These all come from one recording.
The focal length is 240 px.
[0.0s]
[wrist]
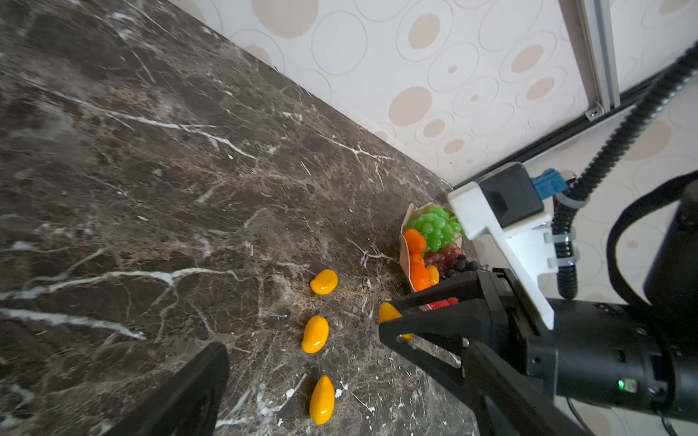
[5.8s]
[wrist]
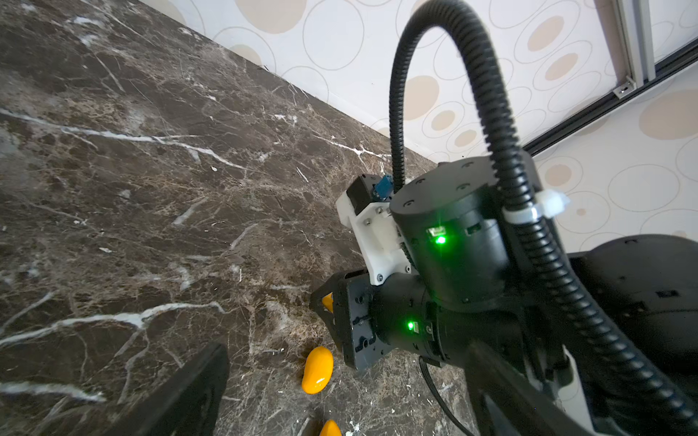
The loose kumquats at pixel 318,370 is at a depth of 233 millimeters.
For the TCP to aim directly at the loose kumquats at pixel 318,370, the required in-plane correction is 25 millimeters left and 138 millimeters down.
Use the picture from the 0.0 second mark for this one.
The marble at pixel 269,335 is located 196 millimeters from the end effector's fingertips.
